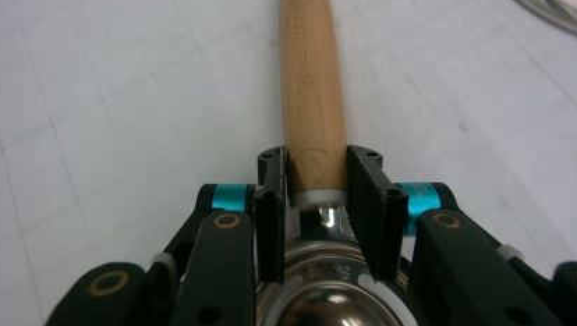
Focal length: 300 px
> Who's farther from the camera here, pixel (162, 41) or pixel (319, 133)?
pixel (162, 41)
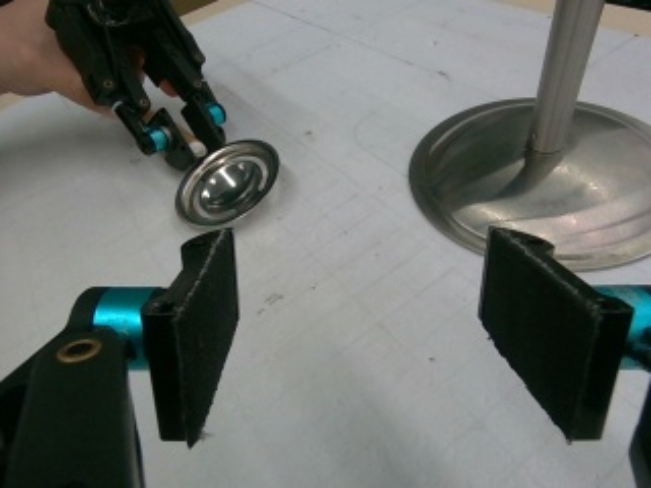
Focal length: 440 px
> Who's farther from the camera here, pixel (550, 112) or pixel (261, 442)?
pixel (550, 112)
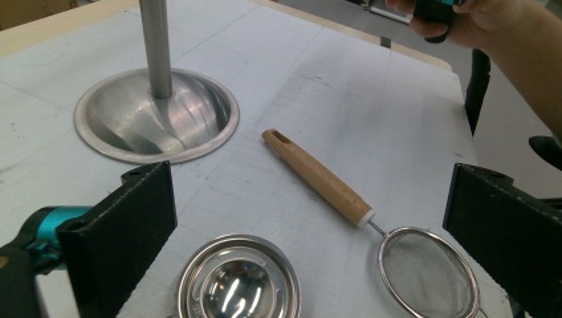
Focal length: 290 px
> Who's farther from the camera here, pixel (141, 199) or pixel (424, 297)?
pixel (424, 297)
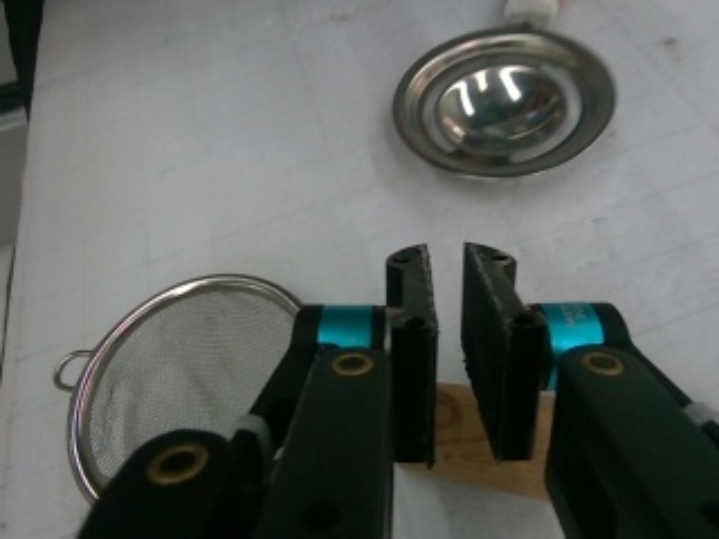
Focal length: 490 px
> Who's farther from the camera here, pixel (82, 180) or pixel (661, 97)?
pixel (82, 180)
